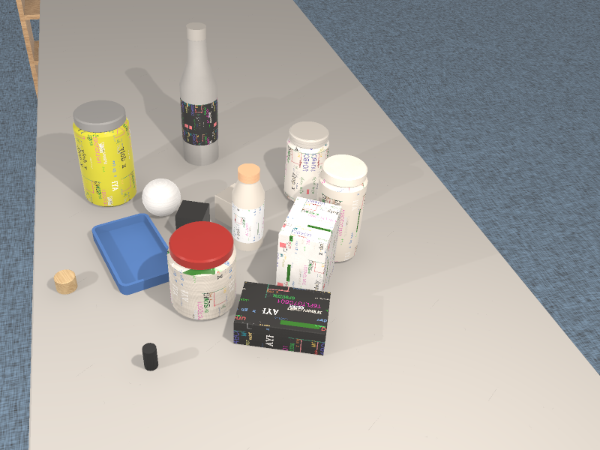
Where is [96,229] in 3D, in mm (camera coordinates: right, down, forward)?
(-291, 7, 897)

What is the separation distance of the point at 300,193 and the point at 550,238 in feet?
4.750

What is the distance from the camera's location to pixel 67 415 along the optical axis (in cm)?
67.4

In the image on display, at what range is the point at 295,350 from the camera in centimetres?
76.1

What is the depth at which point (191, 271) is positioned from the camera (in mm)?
740

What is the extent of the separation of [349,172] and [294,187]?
179 millimetres

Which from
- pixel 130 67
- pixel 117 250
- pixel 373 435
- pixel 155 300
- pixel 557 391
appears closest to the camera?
pixel 373 435

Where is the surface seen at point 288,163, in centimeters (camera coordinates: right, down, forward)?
(-1.8, -9.5, 96.2)

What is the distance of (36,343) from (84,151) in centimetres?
28.7

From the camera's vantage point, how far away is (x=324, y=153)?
944 mm

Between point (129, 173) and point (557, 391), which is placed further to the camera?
point (129, 173)

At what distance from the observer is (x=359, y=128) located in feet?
3.928

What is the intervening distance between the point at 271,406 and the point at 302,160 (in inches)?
15.14

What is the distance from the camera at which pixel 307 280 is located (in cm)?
79.1

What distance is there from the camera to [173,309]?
0.804m

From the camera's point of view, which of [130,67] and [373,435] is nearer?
[373,435]

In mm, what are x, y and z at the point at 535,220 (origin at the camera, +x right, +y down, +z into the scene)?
(832, -15, 2217)

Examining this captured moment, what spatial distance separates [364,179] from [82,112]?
1.353ft

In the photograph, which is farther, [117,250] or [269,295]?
[117,250]

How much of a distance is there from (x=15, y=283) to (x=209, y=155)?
105.3 centimetres

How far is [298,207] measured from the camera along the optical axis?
800mm

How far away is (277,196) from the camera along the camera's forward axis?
1.009 metres

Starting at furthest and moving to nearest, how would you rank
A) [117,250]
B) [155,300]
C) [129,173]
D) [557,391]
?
[129,173], [117,250], [155,300], [557,391]
